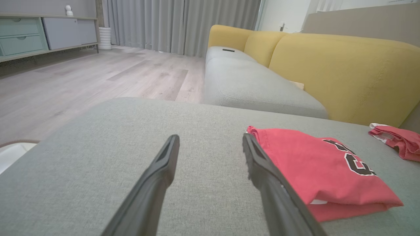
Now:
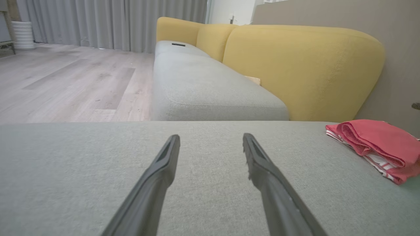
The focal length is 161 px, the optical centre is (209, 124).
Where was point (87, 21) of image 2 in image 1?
[152, 28]
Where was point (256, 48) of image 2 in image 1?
[302, 55]
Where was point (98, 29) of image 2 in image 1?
[160, 35]
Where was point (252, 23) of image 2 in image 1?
[302, 31]
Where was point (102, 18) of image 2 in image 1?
[164, 26]
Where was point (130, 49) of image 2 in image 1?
[184, 53]
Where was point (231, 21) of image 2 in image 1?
[281, 29]
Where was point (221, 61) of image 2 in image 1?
[268, 66]
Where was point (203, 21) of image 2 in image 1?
[253, 28]
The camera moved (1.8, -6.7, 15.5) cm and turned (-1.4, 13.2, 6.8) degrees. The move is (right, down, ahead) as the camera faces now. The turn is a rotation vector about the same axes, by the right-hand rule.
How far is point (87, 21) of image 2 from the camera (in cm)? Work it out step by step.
Same point in image 1: (152, 28)
Lens distortion: too large to triangulate
Depth by eye ≈ 274.9 cm
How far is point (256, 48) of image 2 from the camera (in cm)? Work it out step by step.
Same point in image 1: (302, 55)
Lens distortion: small
Without the rotation = (302, 55) rotated by (1.4, -13.2, -6.8) degrees = (250, 49)
Disparity in x = 250 − 256 = -6 px, too small to triangulate
Depth by eye ≈ 103.9 cm
